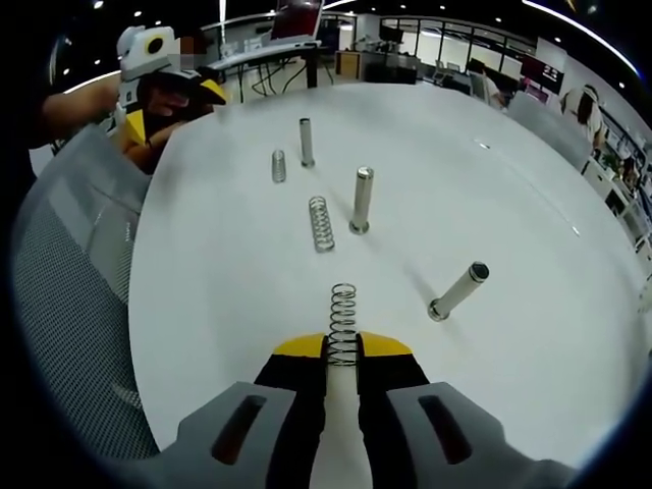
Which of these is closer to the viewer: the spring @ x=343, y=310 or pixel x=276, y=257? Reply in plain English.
Between the spring @ x=343, y=310 and pixel x=276, y=257, the one closer to the camera is the spring @ x=343, y=310.
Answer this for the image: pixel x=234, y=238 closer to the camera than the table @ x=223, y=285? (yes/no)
no
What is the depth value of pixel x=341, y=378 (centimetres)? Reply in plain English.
Along the camera's viewing axis, pixel x=341, y=378 is 10.9cm out.
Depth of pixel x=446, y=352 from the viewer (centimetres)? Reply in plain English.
Looking through the camera, pixel x=446, y=352 is about 11.4cm away.
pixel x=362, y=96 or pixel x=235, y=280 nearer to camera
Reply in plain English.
Looking at pixel x=362, y=96 and pixel x=235, y=280, the camera sits closer to pixel x=235, y=280.
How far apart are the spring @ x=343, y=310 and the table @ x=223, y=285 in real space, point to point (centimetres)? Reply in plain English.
The spring @ x=343, y=310 and the table @ x=223, y=285 sit about 9.1cm from each other.
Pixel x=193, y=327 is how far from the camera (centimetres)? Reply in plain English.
The distance from the camera to pixel x=193, y=327 is 12.4cm.
